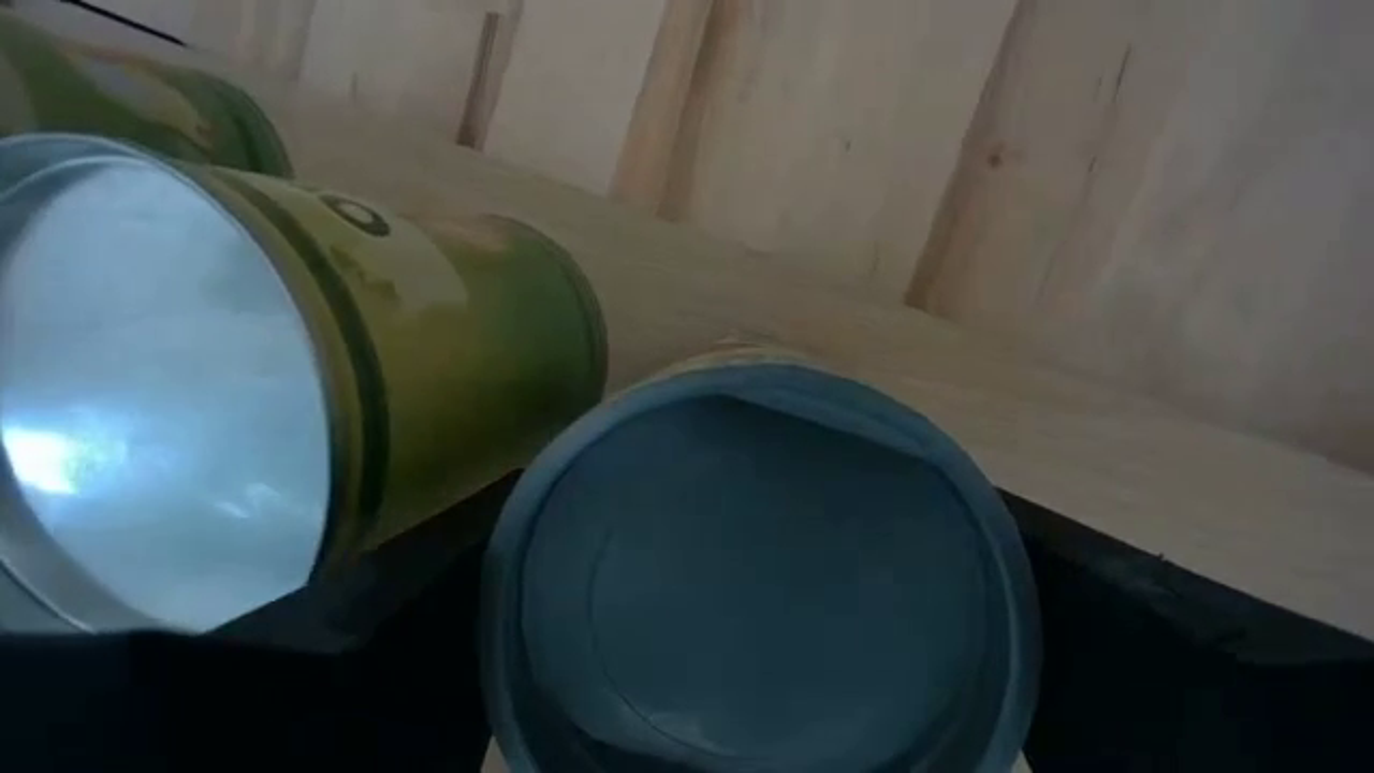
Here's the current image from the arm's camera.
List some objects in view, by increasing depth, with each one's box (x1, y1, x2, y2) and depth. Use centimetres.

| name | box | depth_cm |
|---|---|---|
| green tin can | [0, 135, 605, 631] | 8.0 |
| green tin can | [0, 11, 292, 176] | 12.9 |

